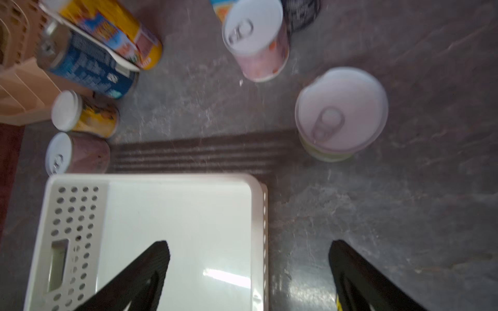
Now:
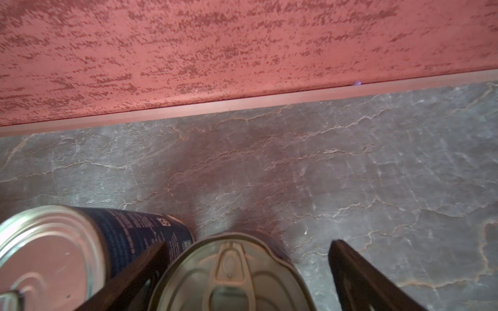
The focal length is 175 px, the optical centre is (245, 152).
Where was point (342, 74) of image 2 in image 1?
out of view
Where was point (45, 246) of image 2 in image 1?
out of view
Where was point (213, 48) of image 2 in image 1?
out of view
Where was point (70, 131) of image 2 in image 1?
out of view
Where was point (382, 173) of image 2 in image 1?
out of view
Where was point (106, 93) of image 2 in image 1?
out of view
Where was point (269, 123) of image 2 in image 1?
out of view
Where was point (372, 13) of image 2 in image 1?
out of view
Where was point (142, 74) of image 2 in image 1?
out of view
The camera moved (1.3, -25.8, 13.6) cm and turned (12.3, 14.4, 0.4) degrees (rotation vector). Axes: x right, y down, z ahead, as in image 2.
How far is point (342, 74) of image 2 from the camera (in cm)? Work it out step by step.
Same point in image 1: out of view, so can't triangulate
Estimated depth ≈ 23.2 cm
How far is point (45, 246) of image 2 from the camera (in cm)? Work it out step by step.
Same point in image 1: out of view, so can't triangulate
Estimated depth ≈ 8.8 cm
